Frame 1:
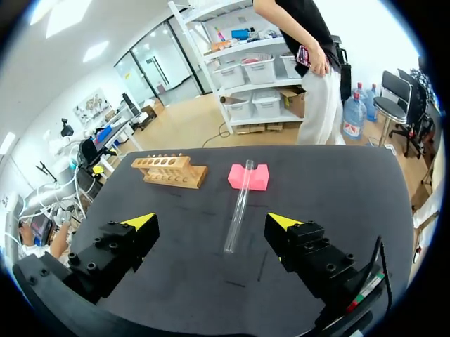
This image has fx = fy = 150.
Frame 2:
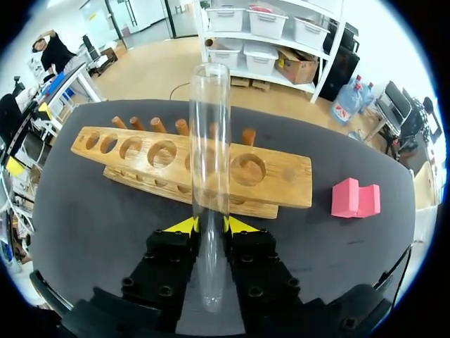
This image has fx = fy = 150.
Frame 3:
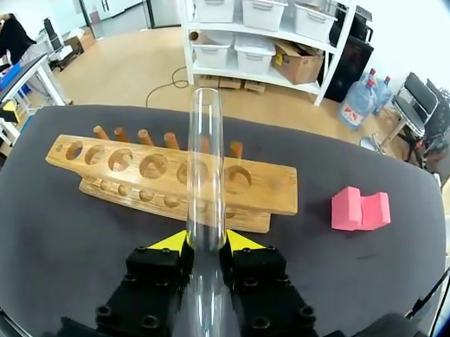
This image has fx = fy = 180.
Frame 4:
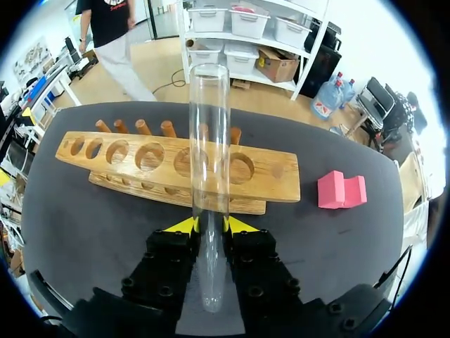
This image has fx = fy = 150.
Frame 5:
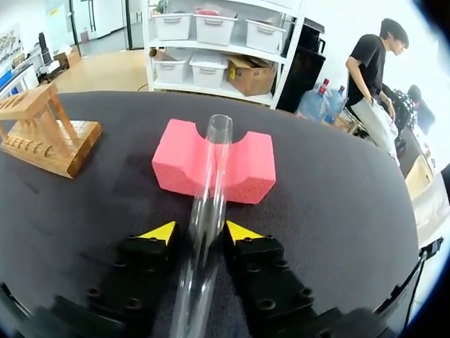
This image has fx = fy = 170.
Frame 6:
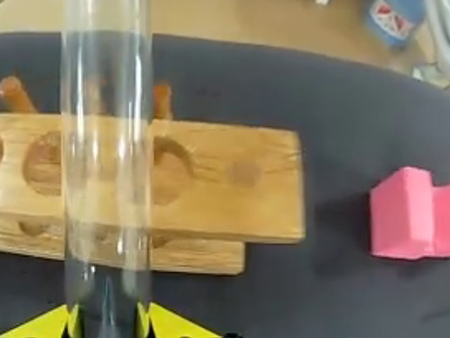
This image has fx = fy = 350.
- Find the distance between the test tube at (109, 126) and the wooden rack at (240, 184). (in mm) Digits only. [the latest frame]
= 41
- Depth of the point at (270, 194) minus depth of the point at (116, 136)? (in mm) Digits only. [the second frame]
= -31
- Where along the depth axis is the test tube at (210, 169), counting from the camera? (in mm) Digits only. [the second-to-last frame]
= 115
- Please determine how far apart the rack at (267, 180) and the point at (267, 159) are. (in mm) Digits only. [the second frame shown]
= 14
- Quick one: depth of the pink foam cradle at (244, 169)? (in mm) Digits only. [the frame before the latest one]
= 109
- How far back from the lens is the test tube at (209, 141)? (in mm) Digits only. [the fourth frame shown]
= 83
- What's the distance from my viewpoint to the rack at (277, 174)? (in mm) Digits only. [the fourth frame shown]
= 91
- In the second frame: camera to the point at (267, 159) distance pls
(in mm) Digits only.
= 92
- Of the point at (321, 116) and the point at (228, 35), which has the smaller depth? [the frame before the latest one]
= point at (228, 35)
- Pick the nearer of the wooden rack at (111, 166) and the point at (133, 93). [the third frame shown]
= wooden rack at (111, 166)
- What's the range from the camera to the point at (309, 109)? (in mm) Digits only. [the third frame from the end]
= 1296
